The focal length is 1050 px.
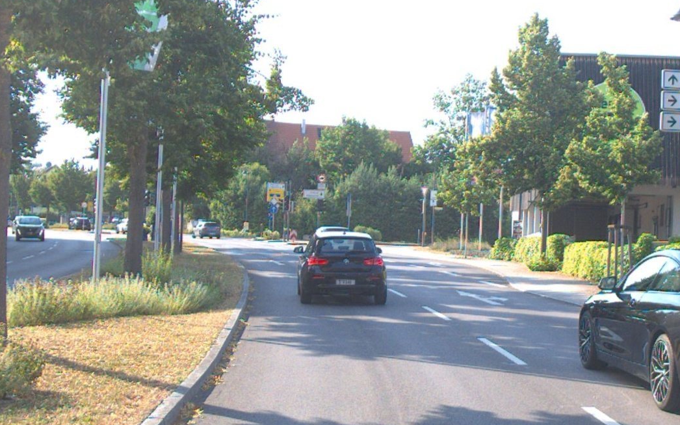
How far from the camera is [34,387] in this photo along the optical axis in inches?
350

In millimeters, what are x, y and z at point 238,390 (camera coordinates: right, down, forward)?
(-966, 1622, 10077)

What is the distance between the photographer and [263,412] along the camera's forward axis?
8886 mm

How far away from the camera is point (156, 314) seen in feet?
56.6

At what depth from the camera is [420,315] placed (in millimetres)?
19040

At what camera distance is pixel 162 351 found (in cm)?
1194

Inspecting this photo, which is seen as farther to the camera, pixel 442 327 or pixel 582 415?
pixel 442 327

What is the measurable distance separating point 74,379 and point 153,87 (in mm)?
12729

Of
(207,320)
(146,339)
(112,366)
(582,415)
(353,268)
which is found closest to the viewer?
(582,415)

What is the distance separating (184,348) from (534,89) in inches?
1061

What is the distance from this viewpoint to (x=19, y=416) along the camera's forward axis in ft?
25.8

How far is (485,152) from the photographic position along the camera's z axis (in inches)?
1484

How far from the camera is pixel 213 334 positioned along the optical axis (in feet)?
46.0

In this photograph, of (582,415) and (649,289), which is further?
(649,289)

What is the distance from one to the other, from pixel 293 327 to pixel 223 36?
27.7ft

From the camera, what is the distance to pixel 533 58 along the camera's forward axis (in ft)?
125

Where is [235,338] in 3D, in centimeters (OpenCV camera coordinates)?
(-147, 168, 1482)

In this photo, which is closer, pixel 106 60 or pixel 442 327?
pixel 106 60

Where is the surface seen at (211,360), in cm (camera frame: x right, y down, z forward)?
(-139, 153, 1144)

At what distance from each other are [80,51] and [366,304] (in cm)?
1214

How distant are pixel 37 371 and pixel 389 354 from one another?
5.00 meters

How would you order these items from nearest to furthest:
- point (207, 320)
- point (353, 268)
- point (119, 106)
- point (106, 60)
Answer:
point (106, 60)
point (207, 320)
point (119, 106)
point (353, 268)

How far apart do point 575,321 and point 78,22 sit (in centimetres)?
1107
